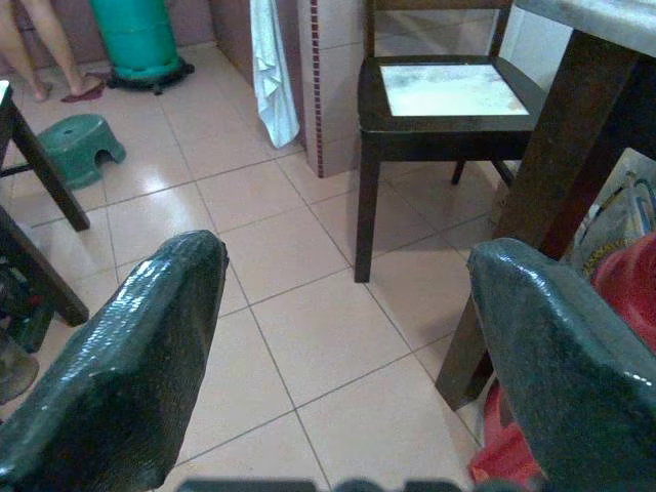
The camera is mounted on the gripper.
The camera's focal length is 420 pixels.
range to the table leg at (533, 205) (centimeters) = 44.8
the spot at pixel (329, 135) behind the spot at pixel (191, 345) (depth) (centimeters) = 114.9
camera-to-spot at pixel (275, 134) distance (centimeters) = 137.7
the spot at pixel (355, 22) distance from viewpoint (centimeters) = 102.7
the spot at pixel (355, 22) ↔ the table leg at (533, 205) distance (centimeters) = 78.1
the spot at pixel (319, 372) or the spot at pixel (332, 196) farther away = spot at pixel (332, 196)
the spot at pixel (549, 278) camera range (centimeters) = 7.4
